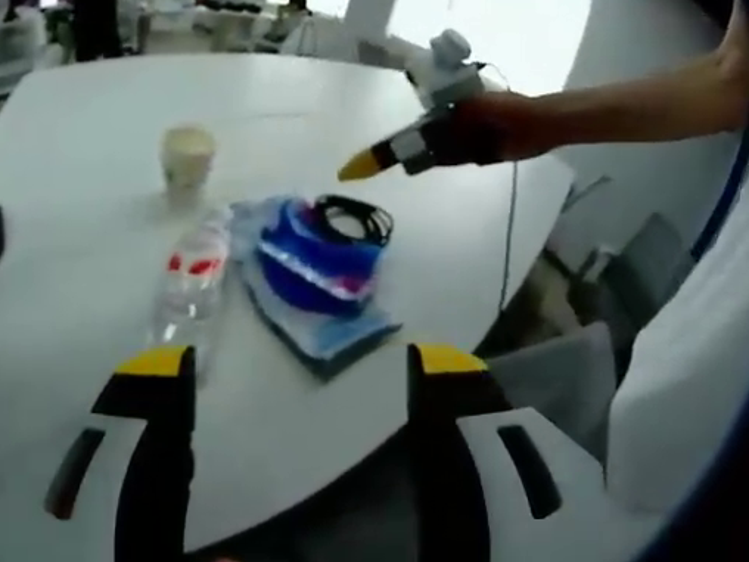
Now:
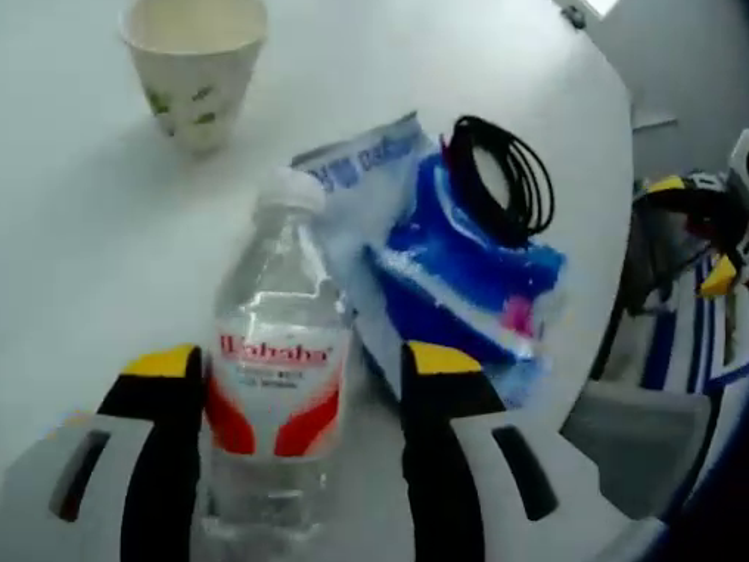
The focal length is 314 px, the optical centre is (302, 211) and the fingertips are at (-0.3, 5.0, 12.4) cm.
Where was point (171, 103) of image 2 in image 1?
[176, 177]
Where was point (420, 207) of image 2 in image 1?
[282, 225]
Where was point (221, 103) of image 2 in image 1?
[194, 180]
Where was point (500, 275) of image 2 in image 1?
[333, 259]
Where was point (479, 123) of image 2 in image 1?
[343, 199]
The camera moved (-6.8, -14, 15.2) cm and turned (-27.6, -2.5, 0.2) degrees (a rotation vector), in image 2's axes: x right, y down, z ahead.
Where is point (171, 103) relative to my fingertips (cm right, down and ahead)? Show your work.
Same point in image 1: (176, 177)
Lens distortion: large, but it mostly cancels out here
Corrected for the turn = (176, 177) rotated by (27.6, 2.5, -0.2) degrees = (169, 4)
Parallax in y = 4 - 103 = -99 px
Pixels from centre = 4 - 211 = -207 px
Depth = (focal length × move down - pixels from centre × move ahead) / parallax = (314 × (-14) - (-207) × 15.2) / (-99) = (-4396 - (-3146.4)) / (-99) = -1249.6 / (-99) = 12.6 cm
Right of the camera ≈ -5.8 cm
Down from the camera ≈ -4.8 cm
Offset = (right, down, depth) - fingertips = (-5.8, -4.8, 12.6) - (-0.3, 5.0, 12.4) = (-5.5, -9.8, 0.2) cm
If I closed now, would that point be between the fingertips? no
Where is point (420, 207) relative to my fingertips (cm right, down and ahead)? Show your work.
Same point in image 1: (282, 225)
Lens distortion: small
Corrected for the turn = (282, 225) rotated by (27.6, 2.5, -0.2) degrees = (294, 64)
Parallax in y = 64 - 207 = -143 px
Pixels from centre = 64 - 211 = -147 px
Depth = (focal length × move down - pixels from centre × move ahead) / parallax = (314 × (-14) - (-147) × 15.2) / (-143) = (-4396 - (-2234.4)) / (-143) = -2161.6 / (-143) = 15.1 cm
Right of the camera ≈ 6.0 cm
Down from the camera ≈ -0.2 cm
Offset = (right, down, depth) - fingertips = (6.0, -0.2, 15.1) - (-0.3, 5.0, 12.4) = (6.3, -5.2, 2.7) cm
If I closed now, would that point be between the fingertips? no
